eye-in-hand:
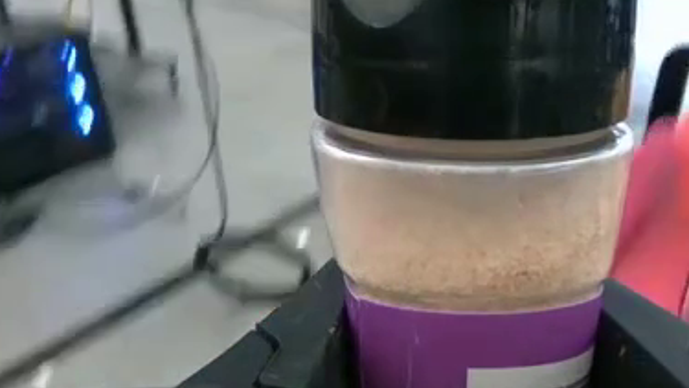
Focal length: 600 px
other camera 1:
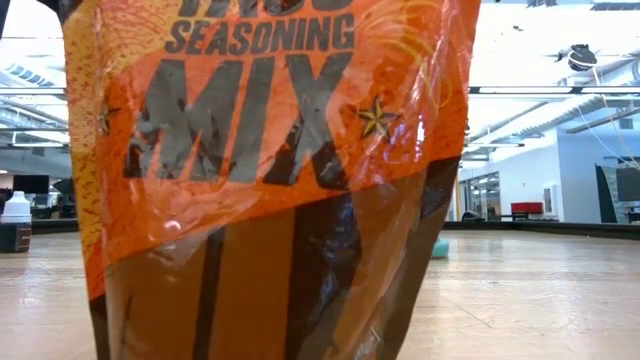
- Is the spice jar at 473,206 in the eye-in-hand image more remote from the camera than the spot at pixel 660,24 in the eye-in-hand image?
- Nope.
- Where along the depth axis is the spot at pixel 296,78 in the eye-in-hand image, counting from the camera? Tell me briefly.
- I'd estimate 2.7 m.
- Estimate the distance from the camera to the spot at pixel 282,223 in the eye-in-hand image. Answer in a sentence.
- The camera is 1.8 m from the spot at pixel 282,223 in the eye-in-hand image.
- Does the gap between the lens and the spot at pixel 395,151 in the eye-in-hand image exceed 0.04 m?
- Yep.
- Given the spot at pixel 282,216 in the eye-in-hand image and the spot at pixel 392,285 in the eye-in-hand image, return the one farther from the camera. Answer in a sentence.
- The spot at pixel 282,216 in the eye-in-hand image, it's more distant.
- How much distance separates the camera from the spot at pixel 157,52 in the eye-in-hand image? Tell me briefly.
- About 2.9 m.
